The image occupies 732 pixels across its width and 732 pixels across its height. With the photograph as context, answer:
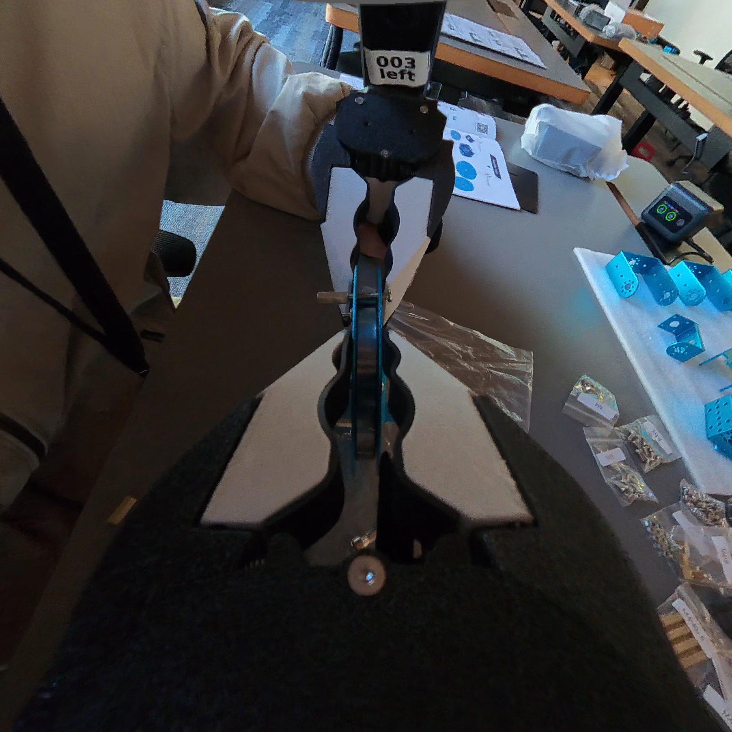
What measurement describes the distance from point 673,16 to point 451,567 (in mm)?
7523

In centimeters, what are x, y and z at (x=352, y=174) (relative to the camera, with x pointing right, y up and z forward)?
(-0.8, 12.4, 21.1)

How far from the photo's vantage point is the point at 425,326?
30.7 cm

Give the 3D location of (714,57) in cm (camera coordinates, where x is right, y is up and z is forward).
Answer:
(413.2, 365.6, 380.1)

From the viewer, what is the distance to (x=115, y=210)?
9.72 inches

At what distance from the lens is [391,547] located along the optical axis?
0.20 meters

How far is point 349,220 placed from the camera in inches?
8.06

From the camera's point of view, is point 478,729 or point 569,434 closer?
point 478,729

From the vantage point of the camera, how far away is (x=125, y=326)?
0.24 m

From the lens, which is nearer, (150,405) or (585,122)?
(150,405)

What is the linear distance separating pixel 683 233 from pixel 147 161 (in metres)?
0.70

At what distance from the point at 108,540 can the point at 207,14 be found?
401 mm

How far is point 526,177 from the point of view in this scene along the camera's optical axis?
52.2cm

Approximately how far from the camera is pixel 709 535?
23.8 centimetres

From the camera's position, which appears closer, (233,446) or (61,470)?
(233,446)

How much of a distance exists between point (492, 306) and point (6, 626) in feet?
1.44

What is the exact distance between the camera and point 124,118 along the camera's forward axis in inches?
8.89

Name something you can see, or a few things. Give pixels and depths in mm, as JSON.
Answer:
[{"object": "white sheet", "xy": [664, 373], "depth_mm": 334}, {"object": "brass standoff", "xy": [333, 296], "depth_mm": 200}]
